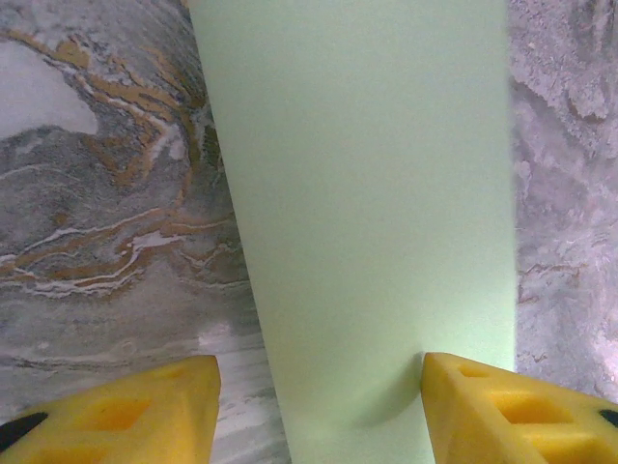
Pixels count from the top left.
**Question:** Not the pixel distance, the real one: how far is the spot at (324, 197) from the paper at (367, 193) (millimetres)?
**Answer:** around 10 millimetres

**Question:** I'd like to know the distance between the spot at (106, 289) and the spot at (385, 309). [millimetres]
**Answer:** around 65 millimetres

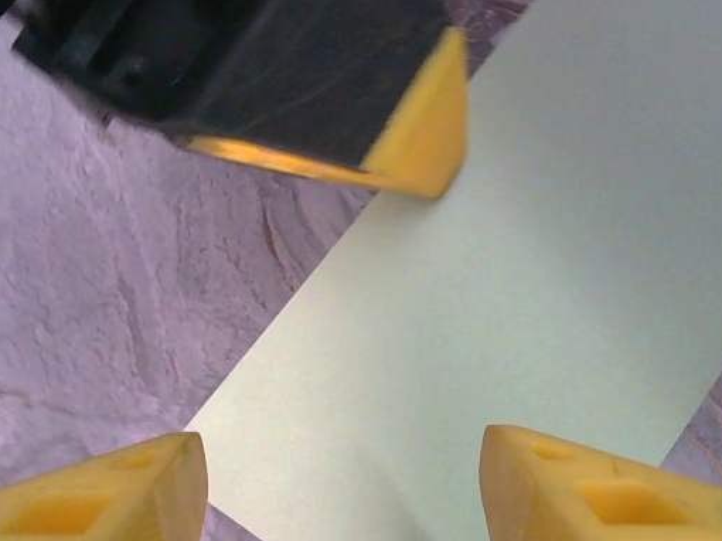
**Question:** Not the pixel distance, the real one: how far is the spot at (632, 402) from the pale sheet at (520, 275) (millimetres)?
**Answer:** around 45 millimetres

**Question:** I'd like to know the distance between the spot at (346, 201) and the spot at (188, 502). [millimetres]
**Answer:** around 122 millimetres

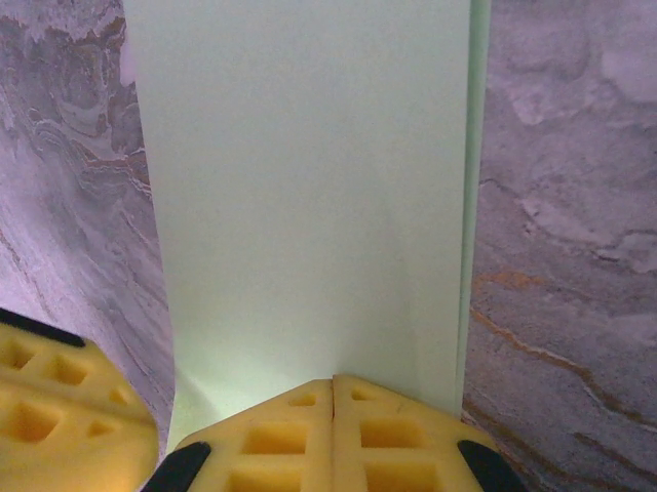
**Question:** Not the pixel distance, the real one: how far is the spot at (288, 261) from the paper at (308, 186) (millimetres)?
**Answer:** around 20 millimetres

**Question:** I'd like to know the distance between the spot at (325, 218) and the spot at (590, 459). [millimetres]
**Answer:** around 63 millimetres

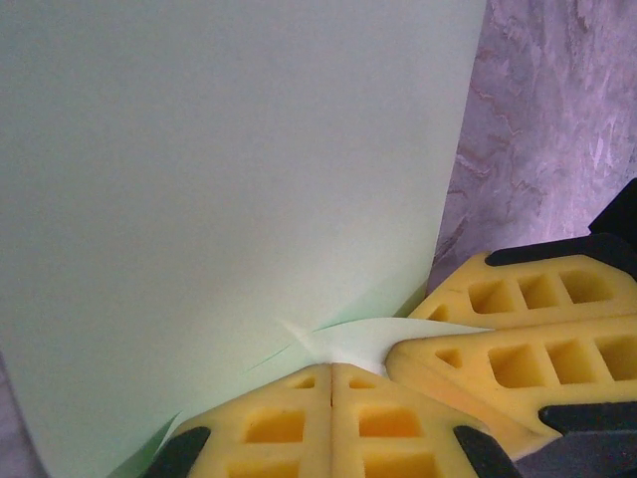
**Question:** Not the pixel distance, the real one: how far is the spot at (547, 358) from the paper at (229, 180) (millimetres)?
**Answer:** around 81 millimetres

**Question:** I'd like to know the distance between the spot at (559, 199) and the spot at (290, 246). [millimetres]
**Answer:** around 222 millimetres

